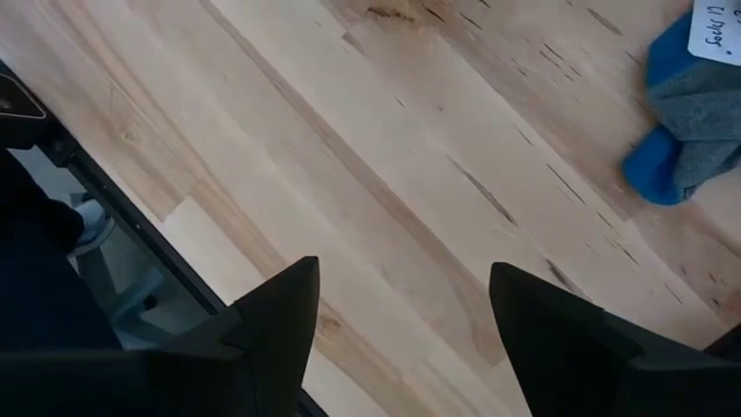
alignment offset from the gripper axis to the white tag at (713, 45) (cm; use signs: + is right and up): [+16.1, +6.8]
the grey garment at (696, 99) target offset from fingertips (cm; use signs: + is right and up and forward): [+15.8, +4.2, +10.5]
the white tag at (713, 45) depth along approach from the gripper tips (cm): 10.9
